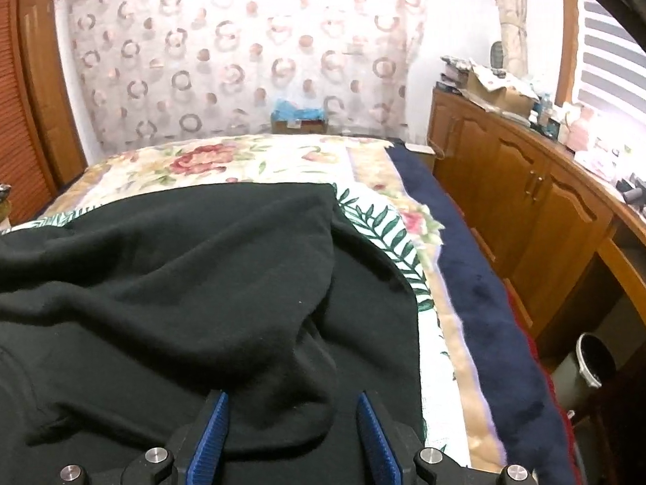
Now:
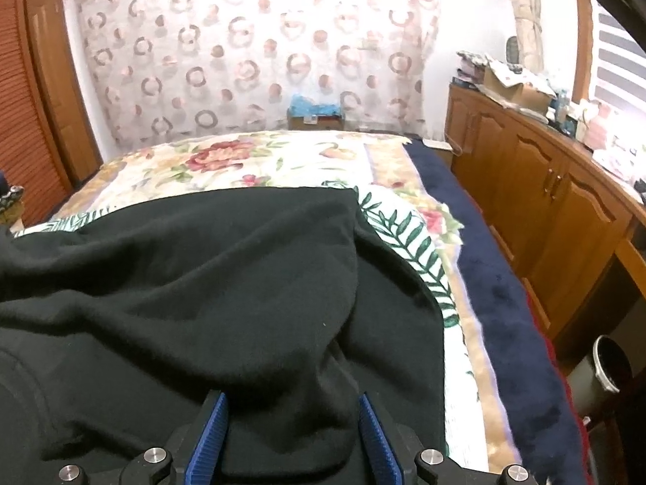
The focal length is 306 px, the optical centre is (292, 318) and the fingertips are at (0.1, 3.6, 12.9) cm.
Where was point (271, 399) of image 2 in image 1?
[250, 376]
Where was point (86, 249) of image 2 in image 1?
[74, 242]
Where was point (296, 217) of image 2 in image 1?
[275, 209]
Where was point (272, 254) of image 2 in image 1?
[252, 243]
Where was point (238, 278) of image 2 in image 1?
[219, 266]
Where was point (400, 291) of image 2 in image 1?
[376, 278]
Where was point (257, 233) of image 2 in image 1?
[238, 224]
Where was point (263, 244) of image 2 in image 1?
[243, 234]
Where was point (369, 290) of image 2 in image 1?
[345, 277]
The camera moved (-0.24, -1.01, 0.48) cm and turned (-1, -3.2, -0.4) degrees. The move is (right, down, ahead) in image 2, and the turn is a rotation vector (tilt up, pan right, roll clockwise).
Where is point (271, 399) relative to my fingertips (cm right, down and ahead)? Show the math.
Match in image 1: (250, 376)
Lens distortion: small
Corrected for the turn = (250, 376) rotated by (1, 3.2, 0.4) degrees = (267, 370)
Parallax in y = 370 - 399 = -29 px
Pixels from centre = 370 - 318 = 52 px
Depth = (focal length · move down - pixels from centre · move ahead) / parallax = (306 · (-1.01) - 52 · 0.48) / (-29) = (-309.06 - 24.96) / (-29) = -334.02 / (-29) = 11.5 cm
Right of the camera = (x - centre x) · depth / focal length = (271 - 292) · 11.5 / 306 = -0.8 cm
Down from the camera = (y - centre y) · depth / focal length = (399 - 318) · 11.5 / 306 = 3.0 cm
From the fingertips = (right, down, depth) - fingertips = (-0.8, 3.0, 11.5) - (0.1, 3.6, 12.9) = (-0.9, -0.6, -1.4) cm
Between the fingers? yes
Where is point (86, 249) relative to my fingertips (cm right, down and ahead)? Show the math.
Match in image 1: (74, 242)
Lens distortion: too large to triangulate
Depth ≈ 14.9 cm
Right of the camera ≈ -12.3 cm
Down from the camera ≈ -4.1 cm
From the fingertips = (right, down, depth) - fingertips = (-12.3, -4.1, 14.9) - (0.1, 3.6, 12.9) = (-12.4, -7.7, 2.0) cm
Between the fingers? no
